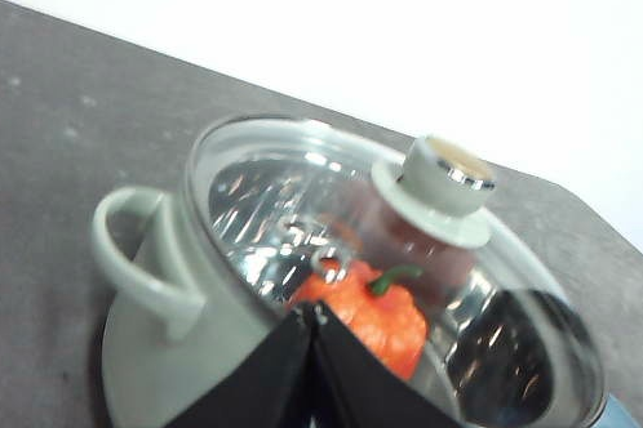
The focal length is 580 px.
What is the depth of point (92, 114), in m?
0.566
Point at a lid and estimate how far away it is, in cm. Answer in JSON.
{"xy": [408, 214], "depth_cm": 27.9}
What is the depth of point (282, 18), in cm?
81.5
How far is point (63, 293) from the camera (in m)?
0.368
